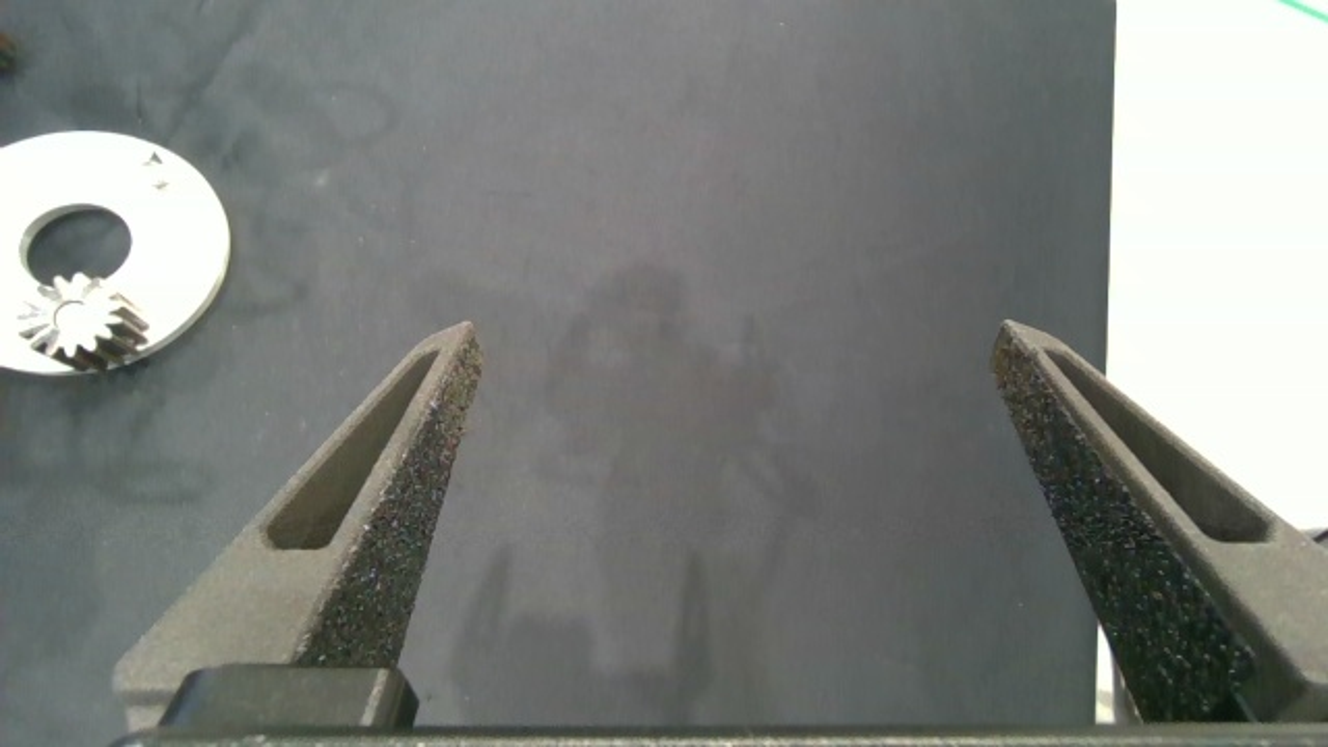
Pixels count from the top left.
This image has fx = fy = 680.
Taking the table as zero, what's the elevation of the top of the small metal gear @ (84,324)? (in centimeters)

2.6

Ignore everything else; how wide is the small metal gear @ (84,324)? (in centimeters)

5.3

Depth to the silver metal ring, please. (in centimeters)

35.6

